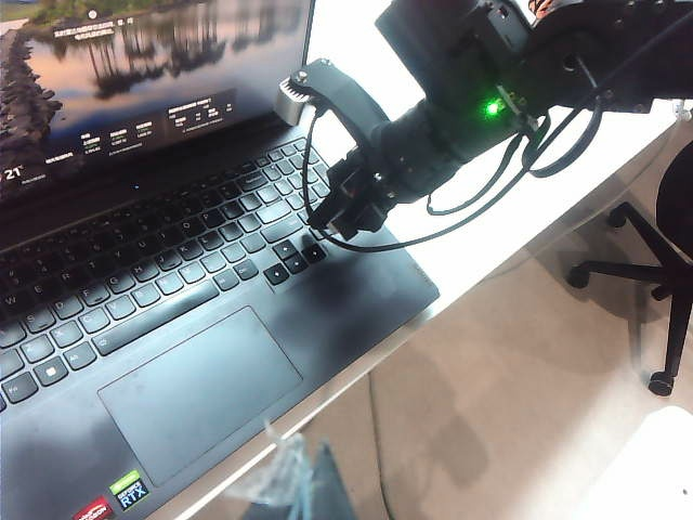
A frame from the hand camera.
<question>Once the picture is rotated 180 degrees, which would have the larger top-origin y pixel value, the laptop or the trackpad?</question>
<answer>The laptop</answer>
<question>Does the laptop fall inside the right half of the frame?</question>
<answer>No</answer>
